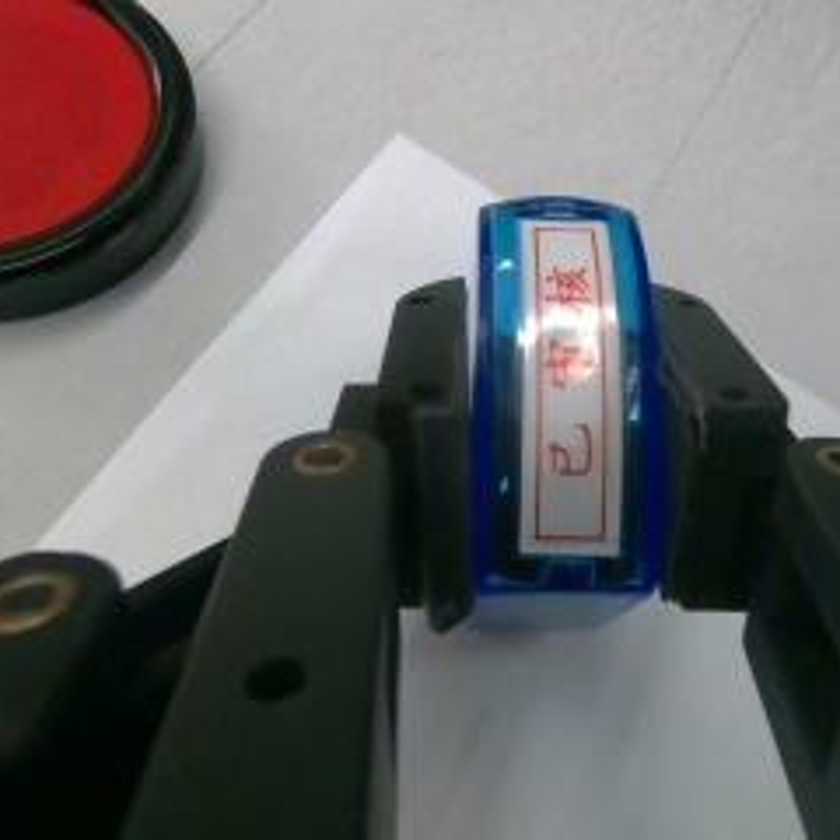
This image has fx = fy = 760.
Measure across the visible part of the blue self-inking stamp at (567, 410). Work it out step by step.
True size ~ 5.9 cm
Edge pixels: (567, 201), (567, 624)
Apparent size = 624 - 201 = 423 px
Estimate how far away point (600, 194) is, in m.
0.155
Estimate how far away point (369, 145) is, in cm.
14.9
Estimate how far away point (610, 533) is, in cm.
9.4
